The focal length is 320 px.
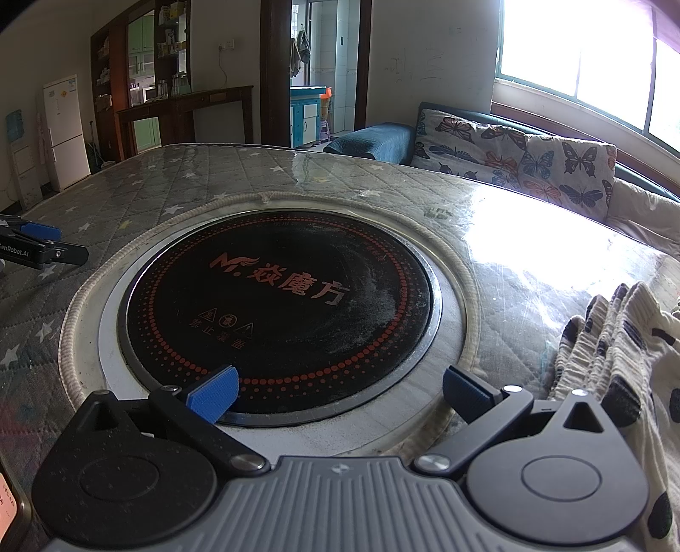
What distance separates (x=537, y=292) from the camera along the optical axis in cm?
23.5

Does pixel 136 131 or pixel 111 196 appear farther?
pixel 136 131

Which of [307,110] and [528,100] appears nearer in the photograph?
[528,100]

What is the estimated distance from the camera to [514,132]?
4.430 feet

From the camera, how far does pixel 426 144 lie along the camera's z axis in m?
1.559

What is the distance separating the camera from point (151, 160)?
0.555 metres

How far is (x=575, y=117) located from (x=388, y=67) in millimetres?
1581

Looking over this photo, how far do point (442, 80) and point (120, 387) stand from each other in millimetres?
2124

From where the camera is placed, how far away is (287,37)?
6.328ft

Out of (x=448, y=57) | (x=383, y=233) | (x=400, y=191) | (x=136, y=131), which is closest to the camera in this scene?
(x=383, y=233)

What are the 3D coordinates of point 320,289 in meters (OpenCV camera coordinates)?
(-0.018, -0.004, 0.219)

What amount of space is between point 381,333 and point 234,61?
2884 mm

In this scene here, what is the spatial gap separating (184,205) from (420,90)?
1889 millimetres

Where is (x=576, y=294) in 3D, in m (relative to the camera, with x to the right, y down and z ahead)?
(0.214, -0.002, 0.235)

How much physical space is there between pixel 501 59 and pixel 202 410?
289.8 cm

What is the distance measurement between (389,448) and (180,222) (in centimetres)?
30.5

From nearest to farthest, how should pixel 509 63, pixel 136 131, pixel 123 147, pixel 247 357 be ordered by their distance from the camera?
1. pixel 247 357
2. pixel 509 63
3. pixel 123 147
4. pixel 136 131

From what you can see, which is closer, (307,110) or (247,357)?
(247,357)

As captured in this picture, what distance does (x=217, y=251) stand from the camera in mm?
256

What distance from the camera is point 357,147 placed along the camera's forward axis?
118.9 cm

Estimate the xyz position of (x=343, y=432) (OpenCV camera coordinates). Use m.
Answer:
(-0.001, 0.065, 0.139)

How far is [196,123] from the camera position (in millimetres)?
2329

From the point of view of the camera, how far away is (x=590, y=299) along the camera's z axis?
229mm
